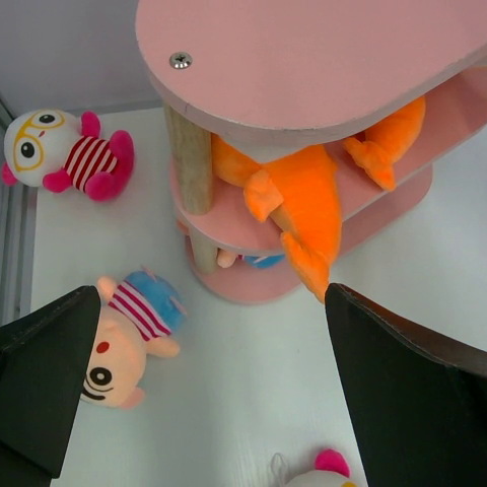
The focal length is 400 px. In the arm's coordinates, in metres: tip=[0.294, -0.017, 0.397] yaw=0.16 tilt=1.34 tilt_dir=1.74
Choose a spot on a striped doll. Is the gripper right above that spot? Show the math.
Striped doll: pixel (127, 340)
Where the gripper would land: (223, 397)
Gap right in the picture ~ -0.105 m
Gap up in the picture ~ 0.052 m
Picture right, in the arm's axes = (cos(yaw), sin(yaw)) = (cos(0.16), sin(0.16)) = (0.987, 0.159)
Picture up, in the arm's axes = (-sin(yaw), cos(yaw)) = (-0.159, 0.987)
Move = gap right * picture right + gap up * picture up = -0.105 * (0.987, 0.159) + 0.052 * (-0.159, 0.987) = (-0.112, 0.035) m
Target = tip + move = (0.294, -0.017) + (-0.112, 0.035) = (0.182, 0.018) m
Length of the move = sqrt((-0.112)**2 + 0.035**2) = 0.117 m
Lined up (within 0.02 m)? 0.117 >= 0.02, so no
